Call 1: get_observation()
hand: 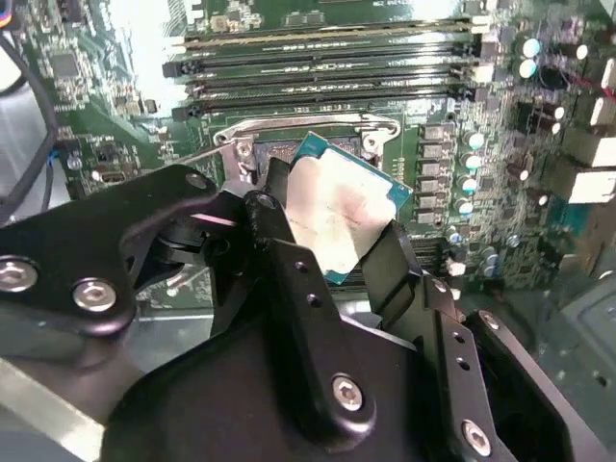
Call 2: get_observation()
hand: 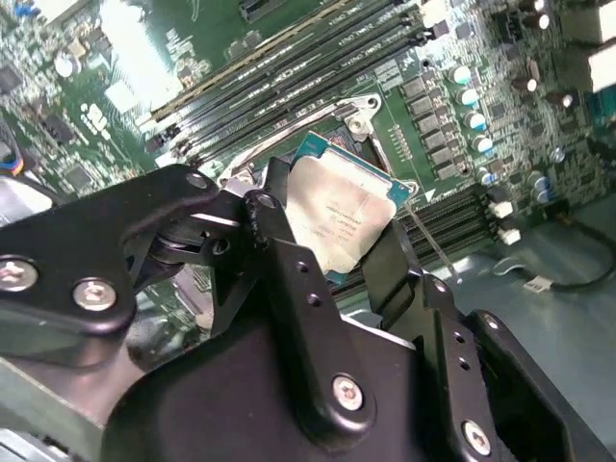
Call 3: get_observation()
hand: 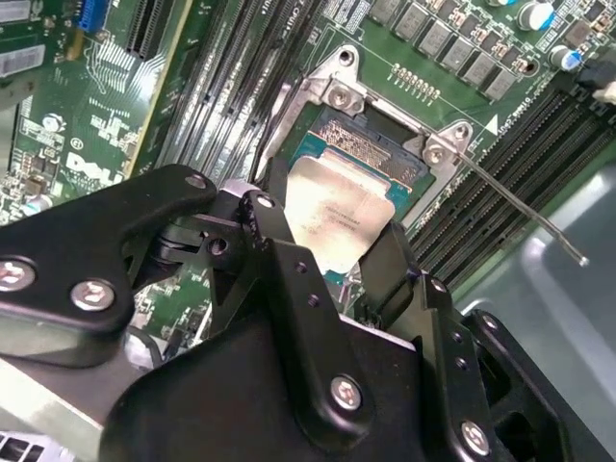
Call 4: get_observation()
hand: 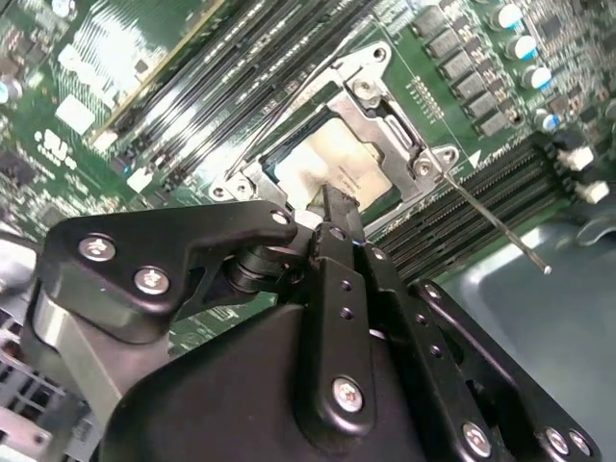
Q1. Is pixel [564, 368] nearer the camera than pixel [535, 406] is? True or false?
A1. False

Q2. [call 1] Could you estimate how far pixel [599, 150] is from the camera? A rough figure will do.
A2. 19cm

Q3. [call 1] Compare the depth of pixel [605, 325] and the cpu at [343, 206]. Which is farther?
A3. Pixel [605, 325]

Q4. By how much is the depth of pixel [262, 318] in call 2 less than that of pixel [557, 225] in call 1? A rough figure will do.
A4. 16cm

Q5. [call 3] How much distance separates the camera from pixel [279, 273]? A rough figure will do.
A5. 8cm

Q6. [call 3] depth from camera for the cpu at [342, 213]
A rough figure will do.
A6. 14cm

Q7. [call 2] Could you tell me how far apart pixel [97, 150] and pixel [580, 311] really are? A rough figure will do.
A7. 27cm

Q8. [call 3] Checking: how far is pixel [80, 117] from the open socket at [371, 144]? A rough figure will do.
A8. 12cm

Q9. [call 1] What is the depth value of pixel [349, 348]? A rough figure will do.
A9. 7cm

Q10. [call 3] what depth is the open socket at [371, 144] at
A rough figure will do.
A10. 16cm

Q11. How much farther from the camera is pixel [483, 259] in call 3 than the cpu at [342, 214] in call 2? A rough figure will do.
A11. 5cm

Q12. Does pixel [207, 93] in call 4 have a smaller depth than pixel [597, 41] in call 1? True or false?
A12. True

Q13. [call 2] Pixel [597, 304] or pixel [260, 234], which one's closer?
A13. Pixel [260, 234]

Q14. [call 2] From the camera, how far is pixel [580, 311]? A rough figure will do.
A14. 19cm

